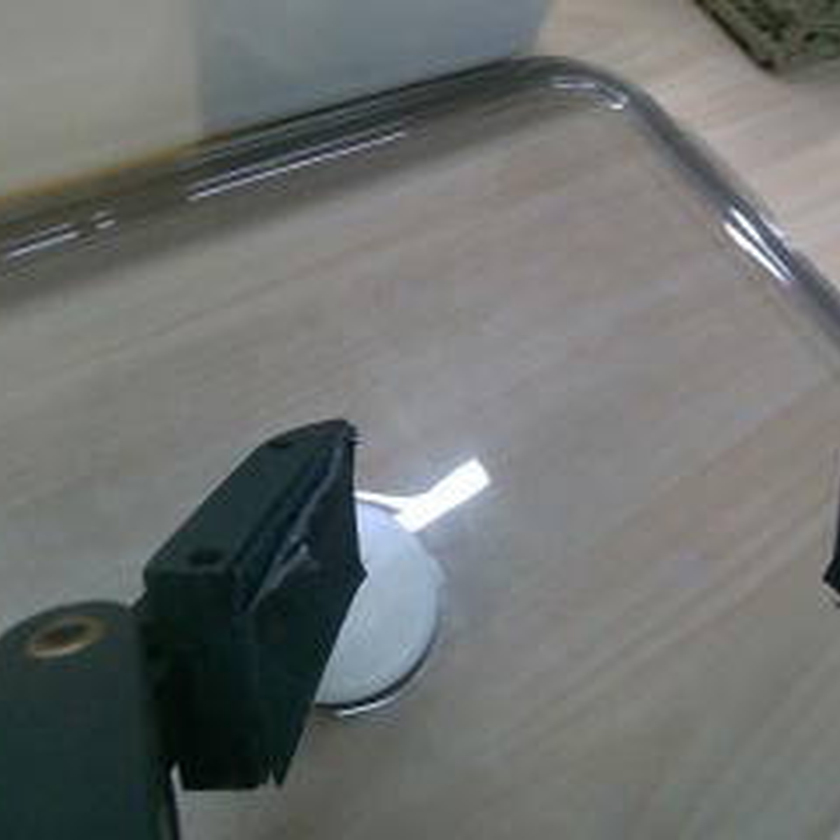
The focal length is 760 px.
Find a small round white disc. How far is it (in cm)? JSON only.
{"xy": [383, 607], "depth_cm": 13.3}
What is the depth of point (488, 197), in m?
0.191
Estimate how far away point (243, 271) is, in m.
0.162
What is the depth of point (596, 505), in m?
0.159
